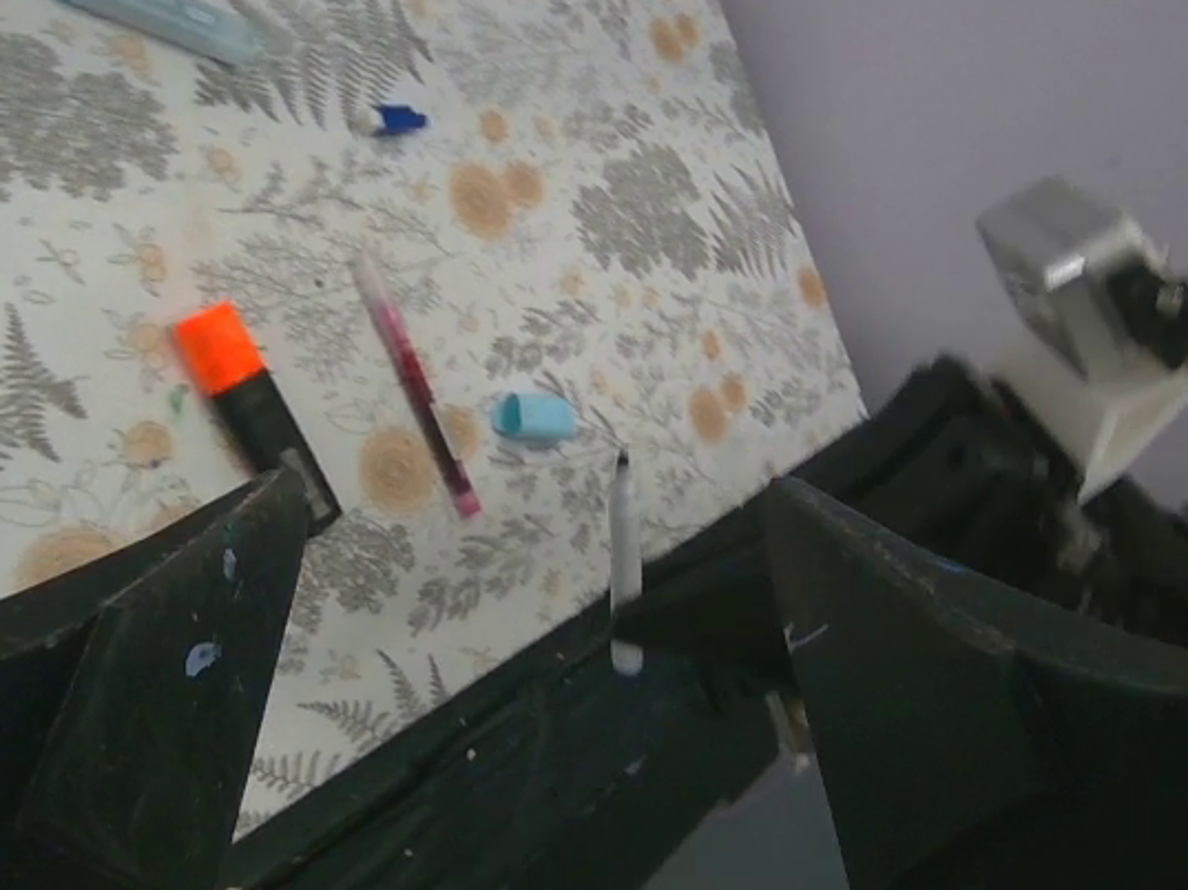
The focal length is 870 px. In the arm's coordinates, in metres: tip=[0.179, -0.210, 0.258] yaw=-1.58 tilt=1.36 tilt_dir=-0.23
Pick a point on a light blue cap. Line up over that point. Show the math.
Light blue cap: at (536, 415)
Spot straight below the gripper: (70, 619)
Offset right in the picture: about 0.201 m
Offset up in the picture: about 0.123 m
Picture right, in the arm's axes = (cos(yaw), sin(yaw)) = (cos(-1.58), sin(-1.58)) = (-0.009, -1.000)
Picture up, in the arm's axes = (-sin(yaw), cos(yaw)) = (1.000, -0.009)
Move = offset right * picture right + offset up * picture up = 0.201 * (-0.009, -1.000) + 0.123 * (1.000, -0.009) = (0.121, -0.202) m
New position = tip + move = (0.179, -0.210) + (0.121, -0.202) = (0.300, -0.412) m
Length of the move = sqrt(0.121^2 + (-0.202)^2) = 0.235 m
Lined up to begin with (within 0.02 m)? 0.235 >= 0.02, so no
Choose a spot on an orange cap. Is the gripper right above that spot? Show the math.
Orange cap: at (215, 346)
Spot straight below the gripper: (70, 619)
Offset right in the picture: about 0.029 m
Offset up in the picture: about 0.109 m
Picture right, in the arm's axes = (cos(yaw), sin(yaw)) = (cos(-1.58), sin(-1.58)) = (-0.009, -1.000)
Picture up, in the arm's axes = (-sin(yaw), cos(yaw)) = (1.000, -0.009)
Move = offset right * picture right + offset up * picture up = 0.029 * (-0.009, -1.000) + 0.109 * (1.000, -0.009) = (0.109, -0.030) m
New position = tip + move = (0.179, -0.210) + (0.109, -0.030) = (0.288, -0.240) m
Length of the move = sqrt(0.109^2 + (-0.030)^2) = 0.113 m
Lined up (within 0.02 m)? 0.113 >= 0.02, so no
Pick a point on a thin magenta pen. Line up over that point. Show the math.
Thin magenta pen: at (377, 297)
Spot straight below the gripper: (70, 619)
Offset right in the picture: about 0.106 m
Offset up in the picture: about 0.163 m
Picture right, in the arm's axes = (cos(yaw), sin(yaw)) = (cos(-1.58), sin(-1.58)) = (-0.009, -1.000)
Picture up, in the arm's axes = (-sin(yaw), cos(yaw)) = (1.000, -0.009)
Move = offset right * picture right + offset up * picture up = 0.106 * (-0.009, -1.000) + 0.163 * (1.000, -0.009) = (0.162, -0.107) m
New position = tip + move = (0.179, -0.210) + (0.162, -0.107) = (0.341, -0.317) m
Length of the move = sqrt(0.162^2 + (-0.107)^2) = 0.194 m
Lined up to begin with (within 0.02 m)? 0.194 >= 0.02, so no
